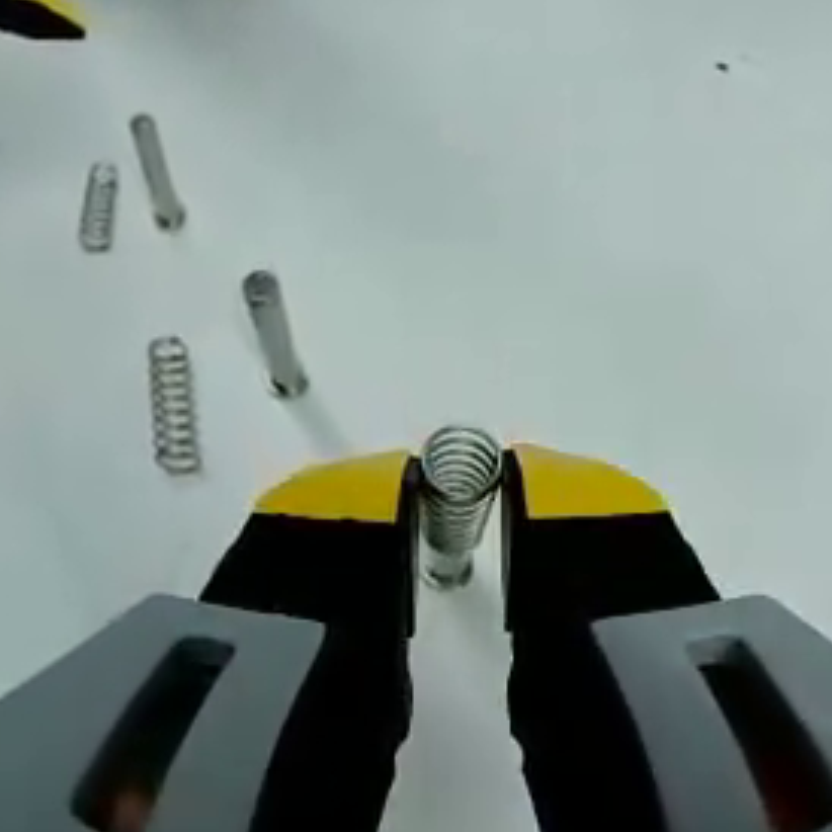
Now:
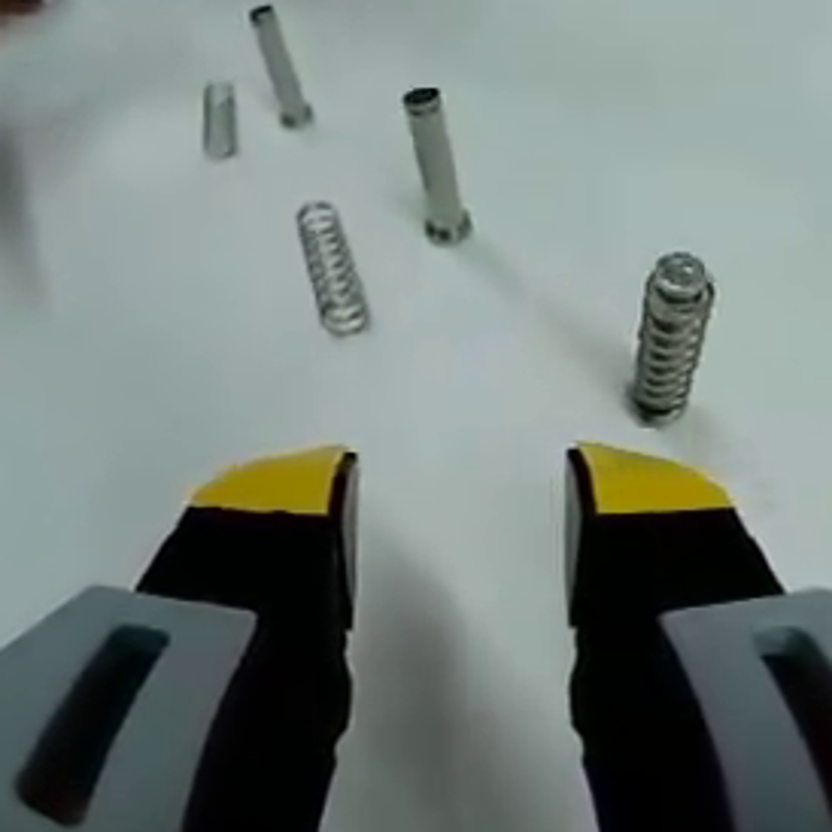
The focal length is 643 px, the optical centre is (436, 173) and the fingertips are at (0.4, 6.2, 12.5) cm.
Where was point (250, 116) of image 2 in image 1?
[129, 206]
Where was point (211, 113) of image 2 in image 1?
[92, 196]
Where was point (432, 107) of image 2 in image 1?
[272, 299]
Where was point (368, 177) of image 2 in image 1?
[226, 300]
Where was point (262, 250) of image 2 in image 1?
[123, 364]
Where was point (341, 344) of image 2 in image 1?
[177, 482]
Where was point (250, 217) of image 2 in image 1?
[113, 327]
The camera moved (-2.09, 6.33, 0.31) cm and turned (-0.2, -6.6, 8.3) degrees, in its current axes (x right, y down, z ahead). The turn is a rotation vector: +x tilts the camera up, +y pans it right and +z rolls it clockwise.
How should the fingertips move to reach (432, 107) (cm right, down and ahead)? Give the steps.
Match in image 1: (272, 299)
Lens distortion: small
With the camera's turn undone = (272, 299) rotated by (0.2, 6.6, -8.3) degrees = (368, 311)
Shift in y = 311 - 107 = 204 px
Pixels from centre = 311 - 173 = 138 px
Depth = (focal length × move down - pixels from centre × move ahead) / shift = (643 × 6.33 - 138 × 0.31) / 204 = (4070.19 - 42.78) / 204 = 4027.41 / 204 = 19.7 cm
Right of the camera = (x - centre x) × depth / focal length = (432 - 436) × 19.7 / 643 = -0.1 cm
Down from the camera = (y - centre y) × depth / focal length = (107 - 173) × 19.7 / 643 = -2.0 cm
Offset = (right, down, depth) - fingertips = (-0.1, -2.0, 19.7) - (0.4, 6.2, 12.5) = (-0.5, -8.2, 7.2) cm
Would closing now pinch that exact spot? no
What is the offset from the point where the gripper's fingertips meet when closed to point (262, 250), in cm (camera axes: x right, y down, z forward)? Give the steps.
Match in image 1: (123, 364)
Lens distortion: too large to triangulate
Estimated depth ≈ 23.8 cm
Right of the camera ≈ -6.6 cm
Down from the camera ≈ 2.9 cm
Offset = (right, down, depth) - fingertips = (-6.6, 2.9, 23.8) - (0.4, 6.2, 12.5) = (-7.0, -3.3, 11.3) cm
Would closing now pinch that exact spot? no
